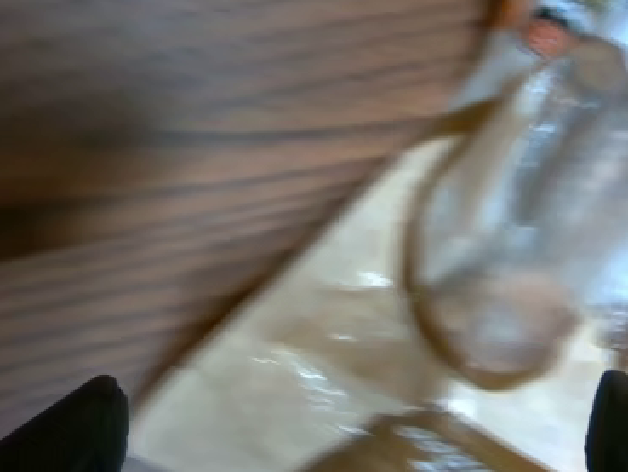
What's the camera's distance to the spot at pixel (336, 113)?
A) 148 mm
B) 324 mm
A)
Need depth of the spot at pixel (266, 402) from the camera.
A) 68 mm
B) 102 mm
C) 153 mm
C)
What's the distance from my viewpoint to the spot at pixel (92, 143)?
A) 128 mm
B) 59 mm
A)
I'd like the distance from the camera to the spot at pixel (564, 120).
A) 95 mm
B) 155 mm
B)
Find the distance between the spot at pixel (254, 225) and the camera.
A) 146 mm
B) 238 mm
A)
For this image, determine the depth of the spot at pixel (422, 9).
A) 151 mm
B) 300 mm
A)
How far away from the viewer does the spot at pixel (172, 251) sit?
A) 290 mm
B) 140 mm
B)
